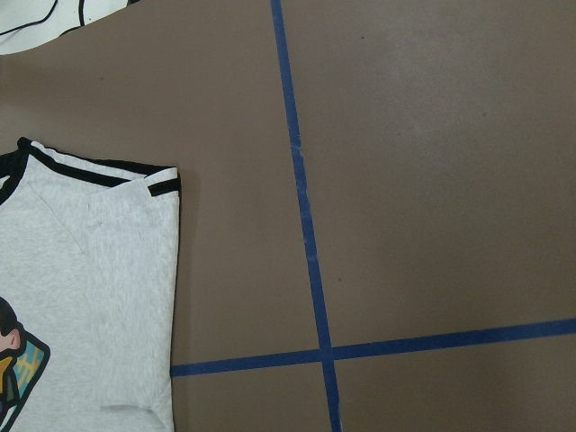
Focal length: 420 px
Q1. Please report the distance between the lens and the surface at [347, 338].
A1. approx. 332 millimeters

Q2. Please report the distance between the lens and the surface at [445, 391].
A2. approx. 304 millimeters

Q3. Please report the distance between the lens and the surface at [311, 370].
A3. approx. 338 millimeters

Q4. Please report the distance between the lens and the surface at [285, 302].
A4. approx. 354 millimeters

